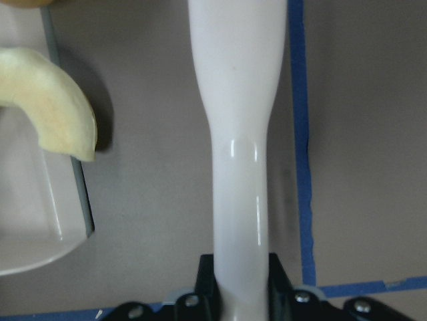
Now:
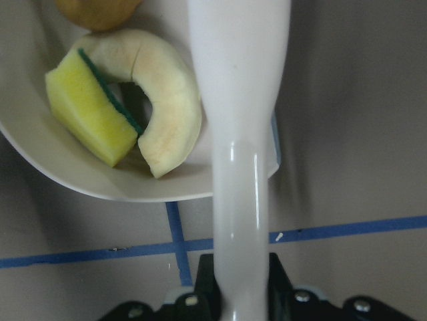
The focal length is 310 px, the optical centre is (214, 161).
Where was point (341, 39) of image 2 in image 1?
[151, 119]
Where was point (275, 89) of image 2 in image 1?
moved
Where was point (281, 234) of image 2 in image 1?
[102, 309]
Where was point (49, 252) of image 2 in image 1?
out of view
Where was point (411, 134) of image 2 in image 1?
hidden
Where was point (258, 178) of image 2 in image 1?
moved
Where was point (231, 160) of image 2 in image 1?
moved
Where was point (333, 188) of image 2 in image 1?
[151, 264]
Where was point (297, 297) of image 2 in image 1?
on the gripper
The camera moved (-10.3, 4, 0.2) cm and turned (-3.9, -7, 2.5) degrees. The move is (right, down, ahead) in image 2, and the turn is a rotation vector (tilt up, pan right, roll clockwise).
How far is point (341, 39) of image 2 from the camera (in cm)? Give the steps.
Match in image 1: (151, 119)
Lens distortion: small
Without the rotation = (151, 119) rotated by (3.9, 7, -2.5) degrees = (187, 100)
Parallax in x = 187 - 341 = -154 px
Pixels from centre = 187 - 214 = -27 px
Depth = (focal length * move right - pixels from centre * move ahead) / parallax = (310 * (-10.3) - (-27) * 0.2) / (-154) = (-3193 - (-5.4)) / (-154) = -3187.6 / (-154) = 20.7 cm
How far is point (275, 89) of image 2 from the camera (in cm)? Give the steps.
Match in image 1: it moved, so can't triangulate
Depth ≈ 12.2 cm
